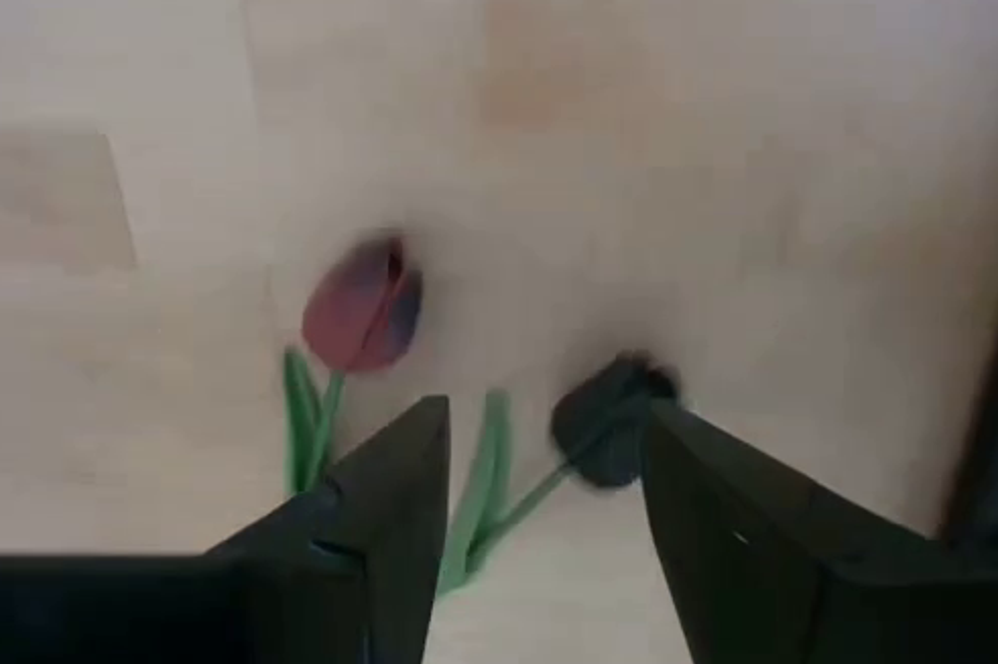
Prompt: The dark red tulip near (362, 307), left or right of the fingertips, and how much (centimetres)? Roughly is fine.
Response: Best guess: 5 cm left.

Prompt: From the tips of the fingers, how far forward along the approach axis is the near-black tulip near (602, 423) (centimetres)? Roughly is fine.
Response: 9 cm ahead.

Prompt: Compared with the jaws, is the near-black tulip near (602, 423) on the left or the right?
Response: Right for the near-black tulip near (602, 423).

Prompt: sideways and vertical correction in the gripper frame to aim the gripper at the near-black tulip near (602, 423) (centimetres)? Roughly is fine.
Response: Move 3 cm right and 5 cm down.

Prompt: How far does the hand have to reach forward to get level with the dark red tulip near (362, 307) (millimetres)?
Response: About 84 mm, forward only.

